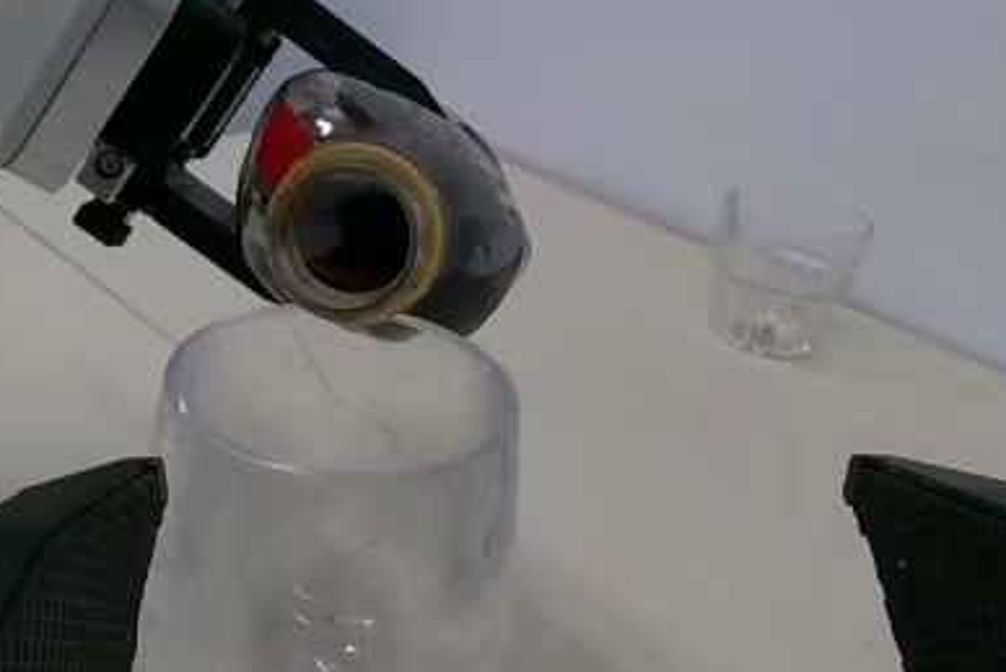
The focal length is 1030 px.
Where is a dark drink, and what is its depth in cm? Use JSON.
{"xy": [475, 268], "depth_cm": 17.7}
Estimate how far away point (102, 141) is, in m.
0.20
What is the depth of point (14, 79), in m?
0.16
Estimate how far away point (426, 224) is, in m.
0.17
